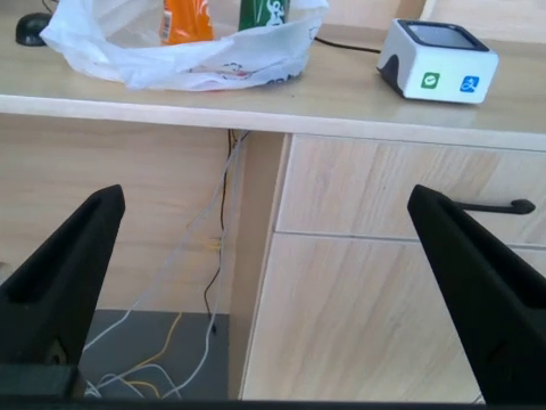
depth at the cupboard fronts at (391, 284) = 549 mm
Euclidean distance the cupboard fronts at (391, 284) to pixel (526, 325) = 491 mm
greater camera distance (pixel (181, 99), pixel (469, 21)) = pixel (469, 21)
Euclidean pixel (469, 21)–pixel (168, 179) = 721 mm
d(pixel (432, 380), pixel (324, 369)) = 208 mm
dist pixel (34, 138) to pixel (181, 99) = 659 mm
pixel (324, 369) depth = 647 mm
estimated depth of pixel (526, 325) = 81 mm
